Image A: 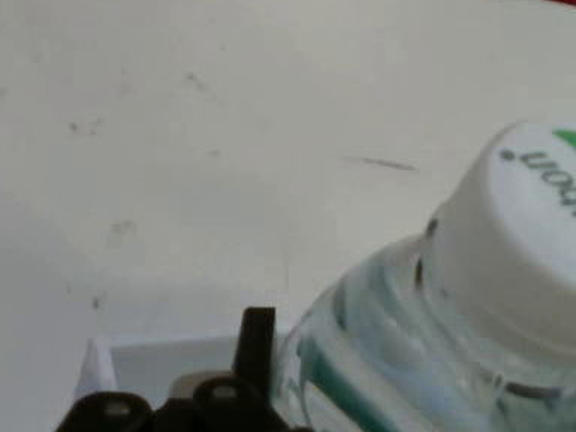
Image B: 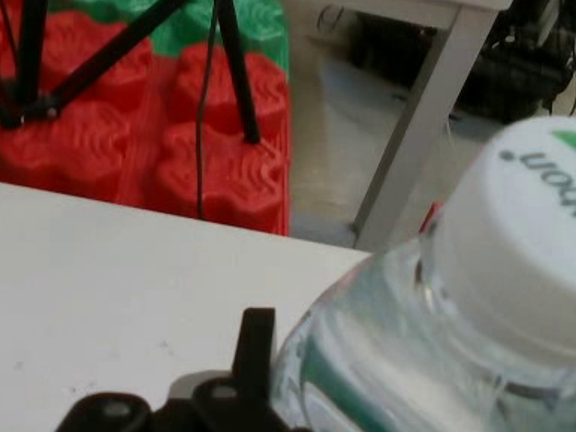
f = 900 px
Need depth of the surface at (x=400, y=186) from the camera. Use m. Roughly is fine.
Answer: 1.36 m
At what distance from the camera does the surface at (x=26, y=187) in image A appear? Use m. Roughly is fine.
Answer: 0.37 m
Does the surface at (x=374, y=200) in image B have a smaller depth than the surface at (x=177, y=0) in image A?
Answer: nope
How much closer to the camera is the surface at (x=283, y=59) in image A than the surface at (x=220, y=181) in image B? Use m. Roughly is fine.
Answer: 0.34 m
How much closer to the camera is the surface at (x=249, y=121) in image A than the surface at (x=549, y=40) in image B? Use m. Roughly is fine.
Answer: 1.57 m
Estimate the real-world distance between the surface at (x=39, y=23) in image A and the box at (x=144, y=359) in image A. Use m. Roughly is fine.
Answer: 0.24 m
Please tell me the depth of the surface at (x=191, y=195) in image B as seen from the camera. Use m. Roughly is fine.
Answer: 0.79 m
